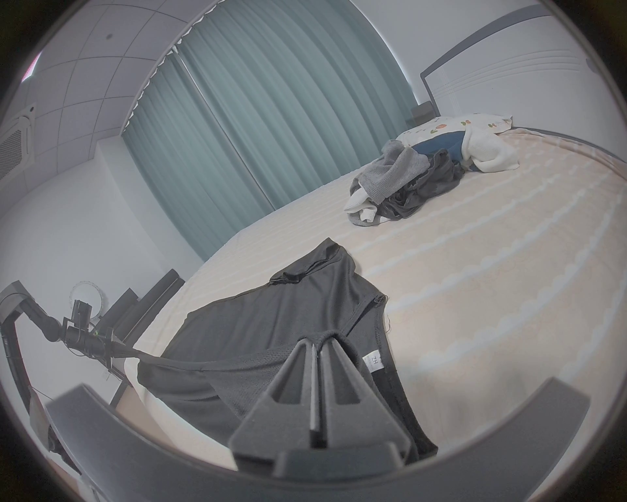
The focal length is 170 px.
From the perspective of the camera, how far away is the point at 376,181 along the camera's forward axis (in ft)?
0.988

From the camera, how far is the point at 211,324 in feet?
1.202

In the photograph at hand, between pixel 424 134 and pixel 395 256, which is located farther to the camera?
pixel 424 134

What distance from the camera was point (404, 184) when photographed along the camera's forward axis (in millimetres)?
301

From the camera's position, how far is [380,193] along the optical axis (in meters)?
0.305

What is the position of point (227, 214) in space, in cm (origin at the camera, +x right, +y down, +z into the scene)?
(-103.4, -43.8, 189.2)

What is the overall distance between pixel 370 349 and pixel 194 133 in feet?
7.547

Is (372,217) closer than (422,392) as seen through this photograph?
No

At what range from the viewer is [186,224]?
2045 mm

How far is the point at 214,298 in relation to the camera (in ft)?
1.641

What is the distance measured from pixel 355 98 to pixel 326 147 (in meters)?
0.522

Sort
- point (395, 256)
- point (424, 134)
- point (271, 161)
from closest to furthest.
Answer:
point (395, 256), point (424, 134), point (271, 161)

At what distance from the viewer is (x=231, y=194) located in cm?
174.0

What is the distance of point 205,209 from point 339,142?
5.690 ft

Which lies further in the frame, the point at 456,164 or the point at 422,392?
the point at 456,164

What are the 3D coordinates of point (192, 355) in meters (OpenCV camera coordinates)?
(-0.270, 0.232, 0.291)

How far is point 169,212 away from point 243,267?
236.6 cm

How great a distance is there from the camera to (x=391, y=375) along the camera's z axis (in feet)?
0.403

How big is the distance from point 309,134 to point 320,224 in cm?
125.5

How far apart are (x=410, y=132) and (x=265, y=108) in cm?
127.1

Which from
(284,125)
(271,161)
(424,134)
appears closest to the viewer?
(424,134)

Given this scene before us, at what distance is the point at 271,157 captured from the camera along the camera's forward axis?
1493mm

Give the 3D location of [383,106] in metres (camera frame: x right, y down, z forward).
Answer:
(0.625, -1.276, 1.151)
